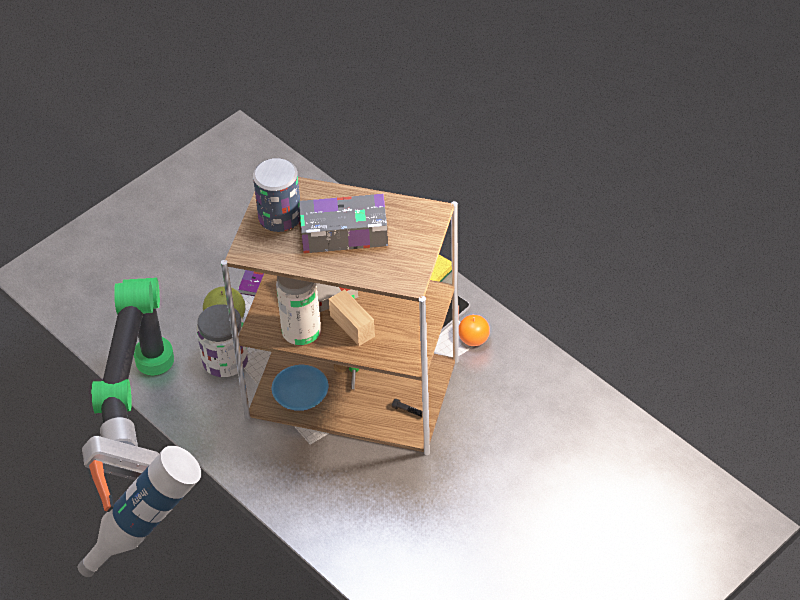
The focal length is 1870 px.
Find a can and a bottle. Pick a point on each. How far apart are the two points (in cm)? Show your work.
Can: pixel (277, 195), depth ≈ 308.9 cm
Bottle: pixel (143, 506), depth ≈ 301.7 cm
Gap across the image ≈ 54.8 cm
Depth gap = 308.9 − 301.7 = 7.2 cm
Straight-line distance = √(gap across the image² + depth gap²) = √(54.8² + 7.2²) = 55.3 cm
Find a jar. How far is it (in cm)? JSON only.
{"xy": [219, 341], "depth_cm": 343.0}
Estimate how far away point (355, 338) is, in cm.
326.4
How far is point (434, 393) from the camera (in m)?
3.462
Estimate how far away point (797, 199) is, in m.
4.639
